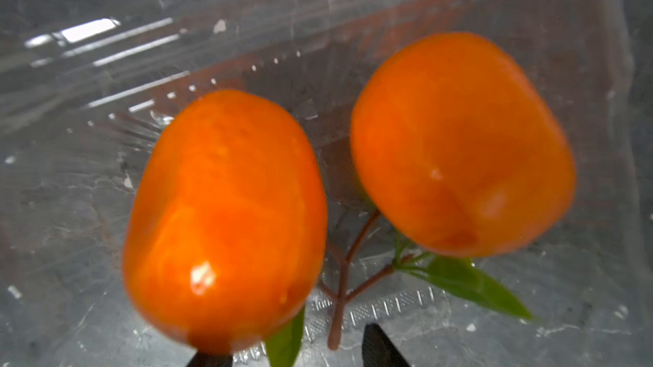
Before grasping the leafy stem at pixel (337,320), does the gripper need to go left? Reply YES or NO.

NO.

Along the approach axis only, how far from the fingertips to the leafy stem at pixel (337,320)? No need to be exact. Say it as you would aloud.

One inch.

